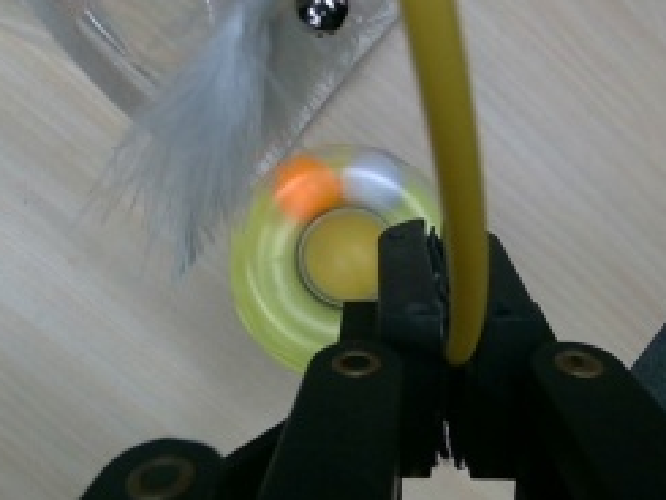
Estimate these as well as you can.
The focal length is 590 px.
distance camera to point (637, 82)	35.5 centimeters.
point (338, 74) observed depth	33.3 centimeters.
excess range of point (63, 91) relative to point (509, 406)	24.5 centimeters.
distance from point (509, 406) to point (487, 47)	30.8 centimeters.
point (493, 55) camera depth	34.6 centimeters.
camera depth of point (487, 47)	34.5 centimeters.
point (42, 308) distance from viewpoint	33.1 centimeters.
